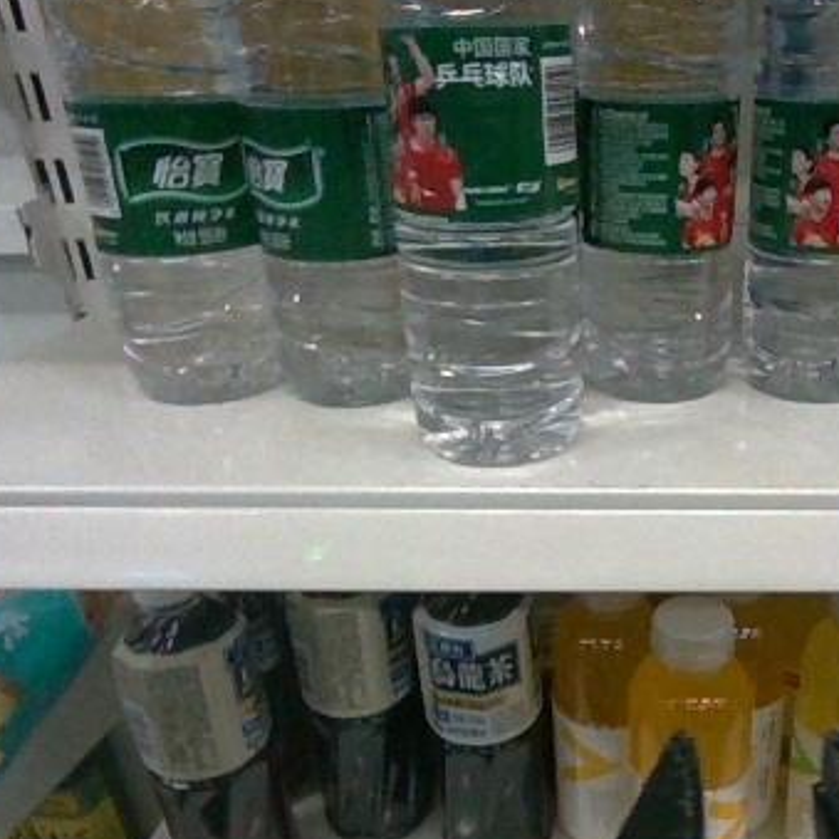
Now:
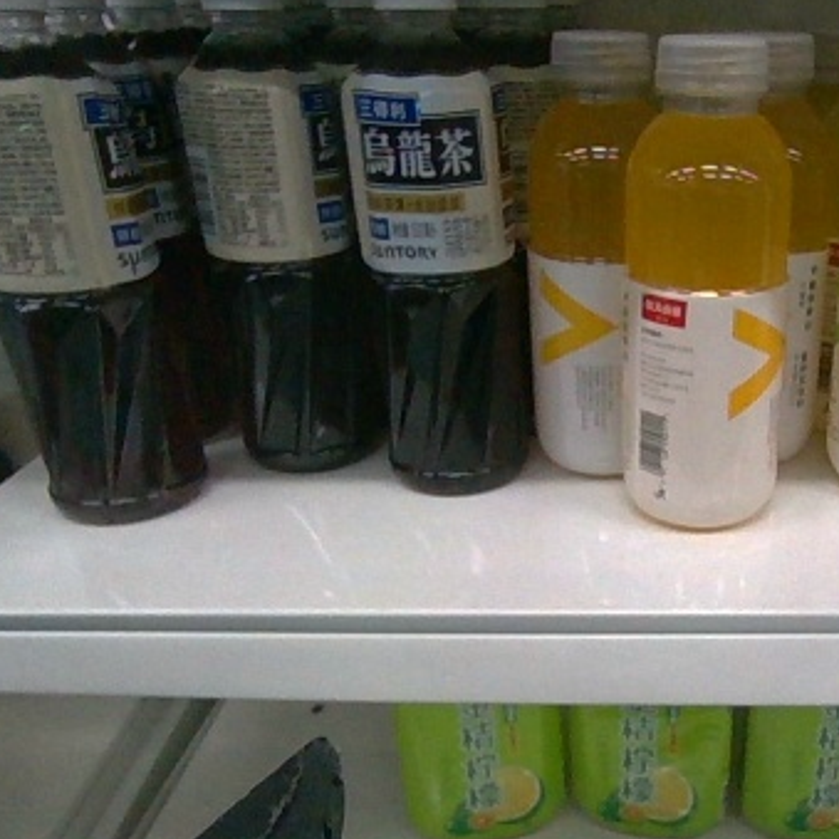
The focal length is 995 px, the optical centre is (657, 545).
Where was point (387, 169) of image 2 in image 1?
[449, 682]
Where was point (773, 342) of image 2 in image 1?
[738, 810]
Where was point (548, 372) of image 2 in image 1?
[568, 786]
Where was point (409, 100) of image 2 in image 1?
[466, 643]
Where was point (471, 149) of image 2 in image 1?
[511, 664]
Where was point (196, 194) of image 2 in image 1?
[297, 666]
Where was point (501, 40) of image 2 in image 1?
hidden
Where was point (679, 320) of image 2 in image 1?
hidden
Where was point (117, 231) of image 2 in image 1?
[246, 727]
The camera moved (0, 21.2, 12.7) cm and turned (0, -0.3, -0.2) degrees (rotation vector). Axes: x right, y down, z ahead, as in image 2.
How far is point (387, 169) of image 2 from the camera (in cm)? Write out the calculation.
Same point in image 1: (449, 682)
Lens distortion: small
Without the rotation = (449, 682) rotated by (0, 0.3, 0.2) degrees = (454, 681)
Shift in y = 681 - 169 = 512 px
Pixels from centre = 681 - 545 = 136 px
Depth = (focal length × move down - pixels from centre × move ahead) / shift = (995 × 21.2 - 136 × 12.7) / 512 = (21094 - 1727.2) / 512 = 19366.8 / 512 = 37.8 cm
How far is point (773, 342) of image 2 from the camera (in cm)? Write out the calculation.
Same point in image 1: (738, 810)
Lens distortion: small
Without the rotation = (738, 810) rotated by (0, 0.3, 0.2) degrees = (742, 810)
Shift in y = 810 - 342 = 468 px
Pixels from centre = 810 - 545 = 265 px
Depth = (focal length × move down - pixels from centre × move ahead) / shift = (995 × 21.2 - 265 × 12.7) / 468 = (21094 - 3365.5) / 468 = 17728.5 / 468 = 37.9 cm
